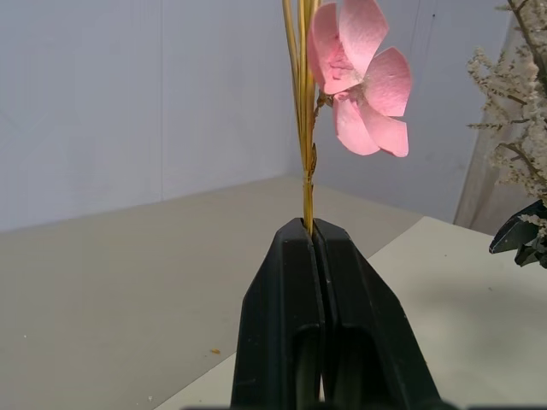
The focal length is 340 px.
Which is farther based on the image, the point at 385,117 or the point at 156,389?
the point at 156,389

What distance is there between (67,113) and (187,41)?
25.3 centimetres

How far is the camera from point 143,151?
24.07 inches

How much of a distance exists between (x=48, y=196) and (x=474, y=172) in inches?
45.34

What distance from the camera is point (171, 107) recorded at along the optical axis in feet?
2.062

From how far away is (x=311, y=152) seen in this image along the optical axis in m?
0.095

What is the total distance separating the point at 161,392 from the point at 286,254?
24.4 cm

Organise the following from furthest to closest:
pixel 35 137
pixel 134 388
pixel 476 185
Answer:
pixel 476 185, pixel 35 137, pixel 134 388

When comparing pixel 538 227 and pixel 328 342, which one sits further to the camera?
pixel 538 227

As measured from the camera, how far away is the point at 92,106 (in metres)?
0.524

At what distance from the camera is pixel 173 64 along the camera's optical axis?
60.9 cm

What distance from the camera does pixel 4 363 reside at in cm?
26.7

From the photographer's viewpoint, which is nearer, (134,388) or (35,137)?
(134,388)

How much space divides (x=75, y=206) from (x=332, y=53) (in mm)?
570

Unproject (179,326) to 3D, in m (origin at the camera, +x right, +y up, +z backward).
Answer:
(-0.093, -0.118, -0.329)

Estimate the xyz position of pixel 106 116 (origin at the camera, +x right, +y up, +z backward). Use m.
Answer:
(-0.273, 0.147, -0.543)

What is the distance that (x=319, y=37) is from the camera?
0.086 meters

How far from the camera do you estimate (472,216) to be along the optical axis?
43.96 inches

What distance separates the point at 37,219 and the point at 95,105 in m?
0.197

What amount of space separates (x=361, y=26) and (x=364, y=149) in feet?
0.107

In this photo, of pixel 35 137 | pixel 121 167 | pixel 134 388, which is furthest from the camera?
pixel 121 167

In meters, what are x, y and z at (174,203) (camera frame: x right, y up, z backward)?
(-0.194, 0.005, -0.658)

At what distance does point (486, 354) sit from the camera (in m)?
0.324
